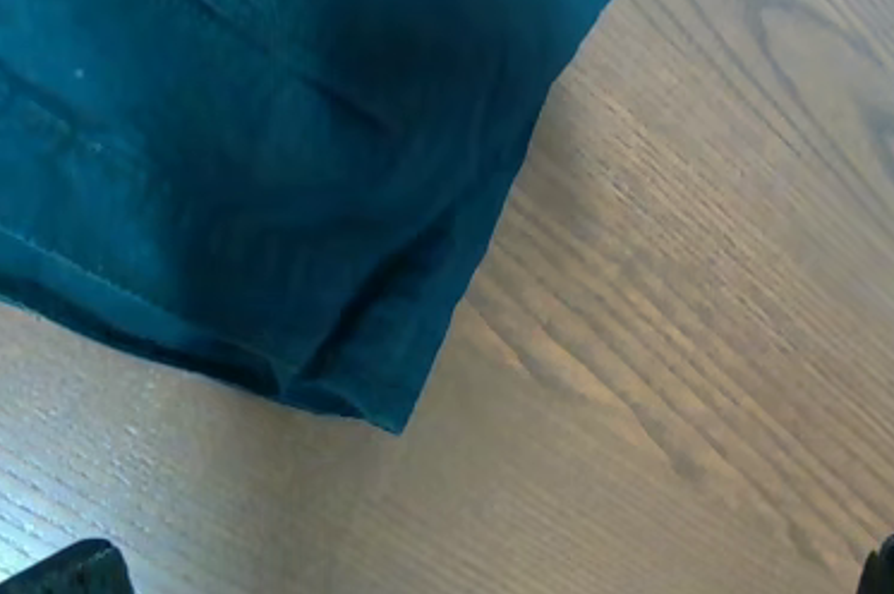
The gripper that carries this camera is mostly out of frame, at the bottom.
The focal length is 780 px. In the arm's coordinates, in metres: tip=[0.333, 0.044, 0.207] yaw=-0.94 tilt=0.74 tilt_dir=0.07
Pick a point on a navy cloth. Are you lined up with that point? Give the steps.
Navy cloth: at (154, 89)
Where the gripper would land, going straight down: (235, 471)
Offset right in the image ≈ -0.039 m
Offset up in the image ≈ 0.124 m
Image right, in the arm's axes = (cos(yaw), sin(yaw)) = (cos(-0.94), sin(-0.94)) = (0.590, -0.808)
Image up, in the arm's axes = (-sin(yaw), cos(yaw)) = (0.808, 0.590)
Move = offset right * image right + offset up * image up = -0.039 * (0.590, -0.808) + 0.124 * (0.808, 0.590) = (0.077, 0.105) m
New position = tip + move = (0.333, 0.044) + (0.077, 0.105) = (0.410, 0.149) m
Distance to move = sqrt(0.077^2 + 0.105^2) = 0.130 m
Lined up (within 0.02 m)? 0.130 >= 0.02, so no
